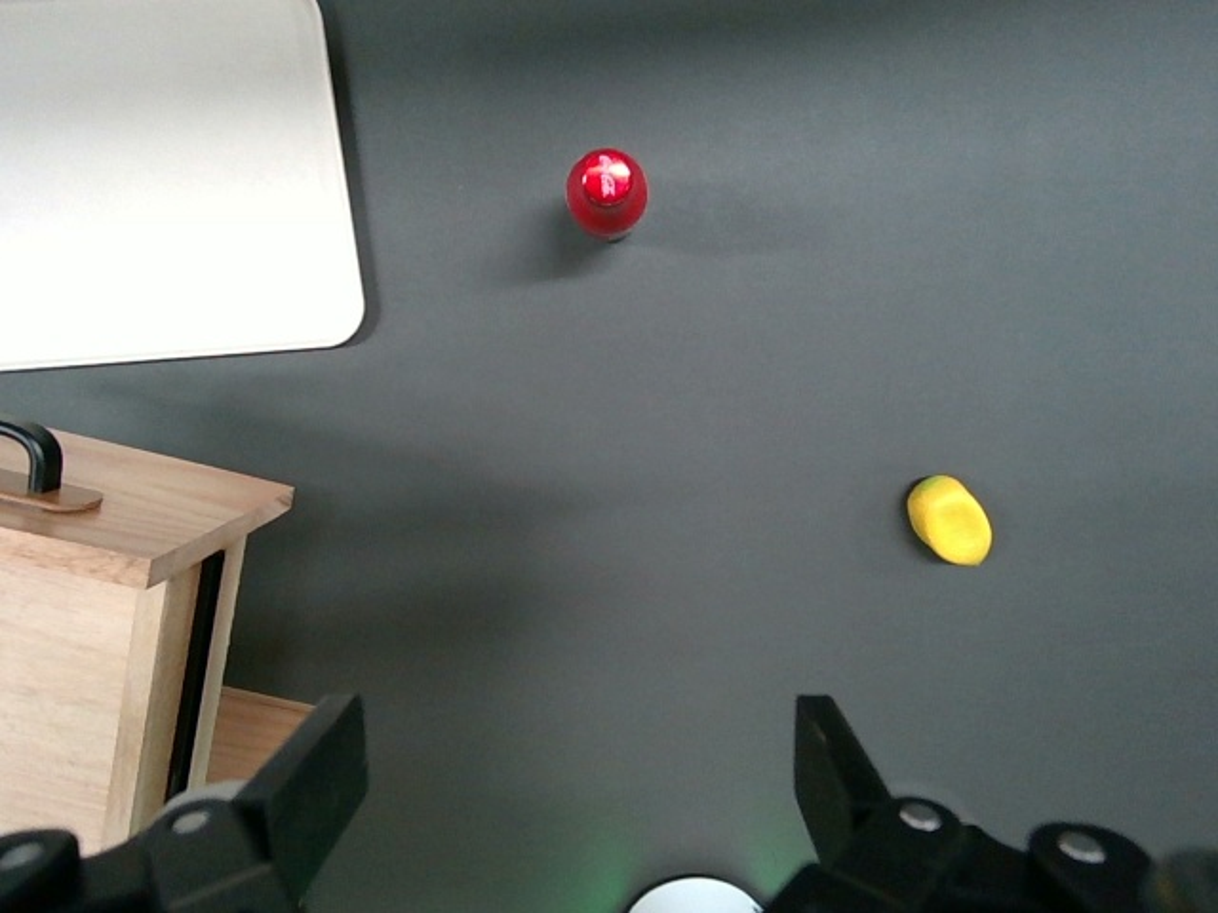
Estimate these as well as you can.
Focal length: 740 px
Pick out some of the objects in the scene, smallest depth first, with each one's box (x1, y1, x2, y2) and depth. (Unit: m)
- red ball: [565, 148, 649, 242], 0.387 m
- wooden box: [0, 432, 293, 852], 0.421 m
- white board: [0, 0, 363, 369], 0.556 m
- yellow lemon: [908, 476, 992, 565], 0.594 m

